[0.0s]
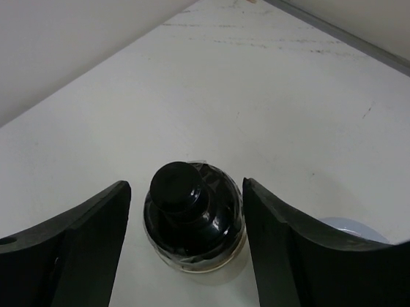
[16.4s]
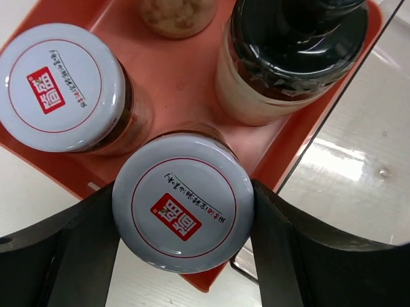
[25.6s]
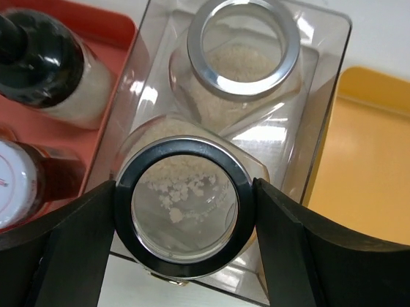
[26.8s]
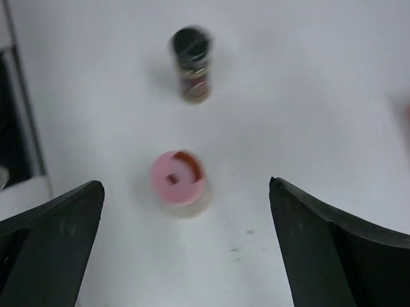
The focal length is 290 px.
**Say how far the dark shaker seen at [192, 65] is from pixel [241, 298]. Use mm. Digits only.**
257

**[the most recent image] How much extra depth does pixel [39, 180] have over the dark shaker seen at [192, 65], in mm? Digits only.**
57

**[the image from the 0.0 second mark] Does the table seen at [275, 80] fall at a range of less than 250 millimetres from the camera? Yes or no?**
No

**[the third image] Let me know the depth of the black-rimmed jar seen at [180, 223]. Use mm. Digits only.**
155

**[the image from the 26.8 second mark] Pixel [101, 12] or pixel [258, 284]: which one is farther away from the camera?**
pixel [101, 12]

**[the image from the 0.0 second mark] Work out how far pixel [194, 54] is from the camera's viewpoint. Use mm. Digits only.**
370

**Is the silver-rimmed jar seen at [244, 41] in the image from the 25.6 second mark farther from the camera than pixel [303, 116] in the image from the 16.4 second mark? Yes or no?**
Yes

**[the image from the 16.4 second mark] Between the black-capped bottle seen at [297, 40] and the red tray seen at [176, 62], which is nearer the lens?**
black-capped bottle

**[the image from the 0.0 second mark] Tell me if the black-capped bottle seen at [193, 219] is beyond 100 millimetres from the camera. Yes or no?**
Yes

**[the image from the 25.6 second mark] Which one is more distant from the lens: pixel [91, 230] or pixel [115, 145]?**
pixel [115, 145]

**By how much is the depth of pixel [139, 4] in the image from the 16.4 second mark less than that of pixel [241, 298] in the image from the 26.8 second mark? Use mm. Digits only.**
126

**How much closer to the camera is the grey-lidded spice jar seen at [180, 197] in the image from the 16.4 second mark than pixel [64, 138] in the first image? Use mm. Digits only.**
216

